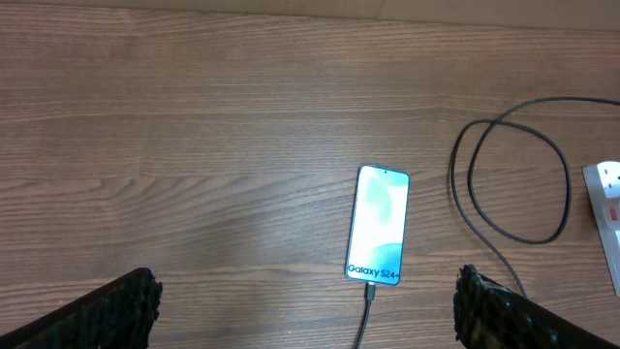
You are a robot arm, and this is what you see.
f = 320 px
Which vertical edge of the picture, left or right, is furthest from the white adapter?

left

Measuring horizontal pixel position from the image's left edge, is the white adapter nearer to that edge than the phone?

no

